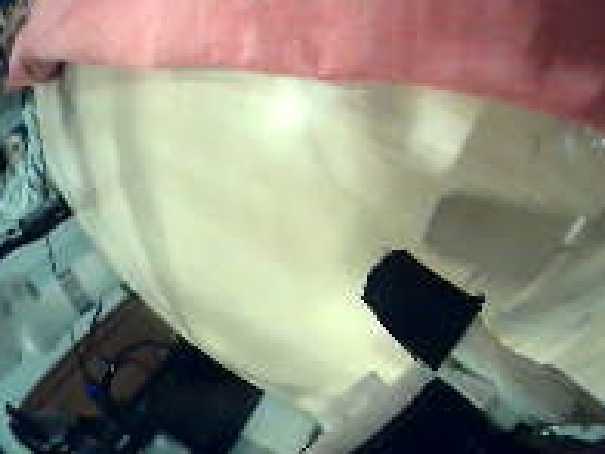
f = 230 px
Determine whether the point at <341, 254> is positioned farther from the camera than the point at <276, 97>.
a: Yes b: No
a: Yes
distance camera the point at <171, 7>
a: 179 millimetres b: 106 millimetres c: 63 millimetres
c: 63 millimetres
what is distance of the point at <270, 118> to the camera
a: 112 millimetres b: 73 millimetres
b: 73 millimetres
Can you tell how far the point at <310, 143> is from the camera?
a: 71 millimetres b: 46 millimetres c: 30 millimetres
a: 71 millimetres
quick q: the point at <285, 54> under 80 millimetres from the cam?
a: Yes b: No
a: Yes
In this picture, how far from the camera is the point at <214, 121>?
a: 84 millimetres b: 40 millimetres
a: 84 millimetres
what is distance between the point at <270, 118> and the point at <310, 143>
17 millimetres
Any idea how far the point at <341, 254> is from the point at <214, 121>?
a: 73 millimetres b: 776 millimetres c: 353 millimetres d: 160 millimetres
a: 73 millimetres
